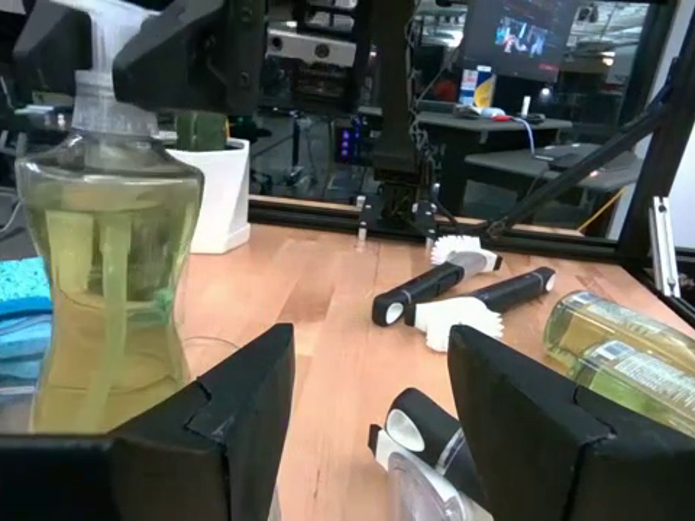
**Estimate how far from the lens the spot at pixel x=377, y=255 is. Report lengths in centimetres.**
roughly 69.6 centimetres

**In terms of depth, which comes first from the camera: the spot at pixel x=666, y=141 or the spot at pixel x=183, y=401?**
the spot at pixel x=183, y=401

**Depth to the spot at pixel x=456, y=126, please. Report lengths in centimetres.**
roughly 144.3 centimetres

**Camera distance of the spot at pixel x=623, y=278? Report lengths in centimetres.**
roughly 74.2 centimetres

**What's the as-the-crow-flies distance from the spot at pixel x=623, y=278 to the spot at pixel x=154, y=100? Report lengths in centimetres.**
roughly 76.8 centimetres

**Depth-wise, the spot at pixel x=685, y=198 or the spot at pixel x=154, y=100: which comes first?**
the spot at pixel x=154, y=100

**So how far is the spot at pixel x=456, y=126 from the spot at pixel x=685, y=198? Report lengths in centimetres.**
roughly 73.1 centimetres

